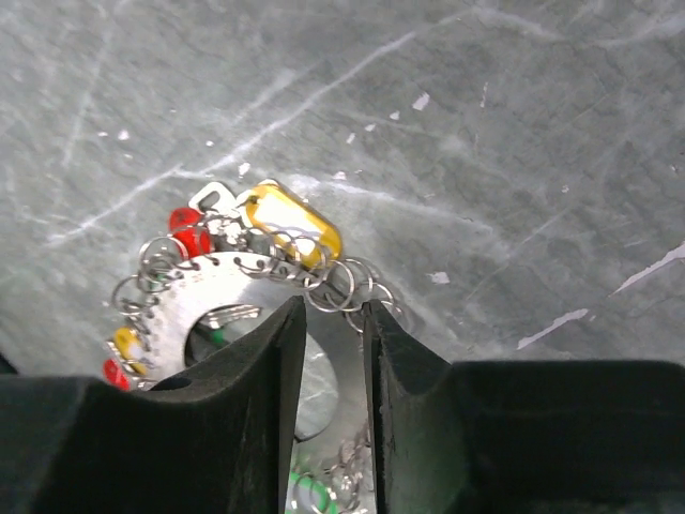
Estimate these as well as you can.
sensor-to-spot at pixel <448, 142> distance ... 0.158 m
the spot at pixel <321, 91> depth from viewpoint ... 0.167 m
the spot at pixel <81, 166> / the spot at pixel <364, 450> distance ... 0.209 m
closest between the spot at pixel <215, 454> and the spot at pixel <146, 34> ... the spot at pixel <215, 454>
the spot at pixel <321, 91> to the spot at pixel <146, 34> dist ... 0.086 m
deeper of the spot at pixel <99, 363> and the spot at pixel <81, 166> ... the spot at pixel <99, 363>
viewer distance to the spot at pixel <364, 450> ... 0.218 m
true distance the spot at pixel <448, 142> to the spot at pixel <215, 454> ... 0.133 m
